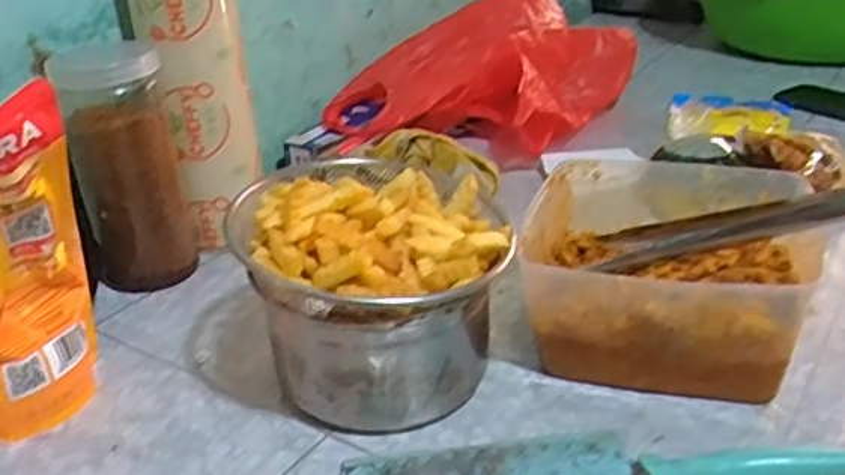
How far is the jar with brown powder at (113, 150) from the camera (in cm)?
75.1
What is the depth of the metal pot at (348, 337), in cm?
59.4
